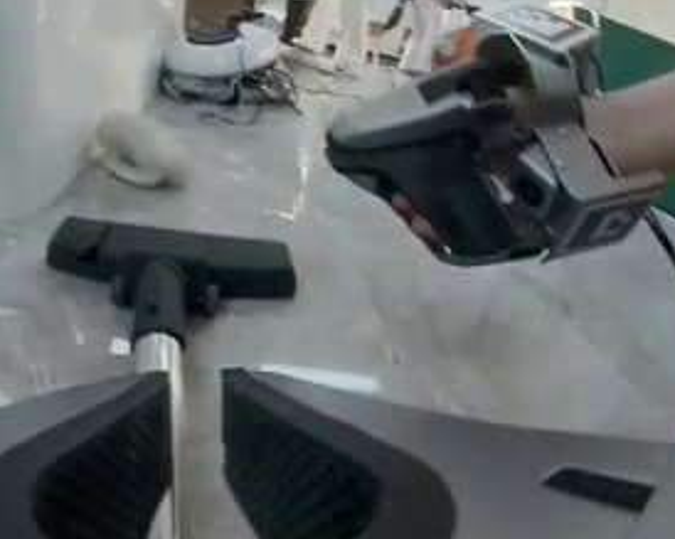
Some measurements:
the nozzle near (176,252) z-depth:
33.1 centimetres
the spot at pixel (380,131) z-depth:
19.7 centimetres
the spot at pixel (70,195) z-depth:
40.9 centimetres
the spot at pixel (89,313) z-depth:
28.5 centimetres
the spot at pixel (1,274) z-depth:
26.9 centimetres
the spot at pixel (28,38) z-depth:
24.5 centimetres
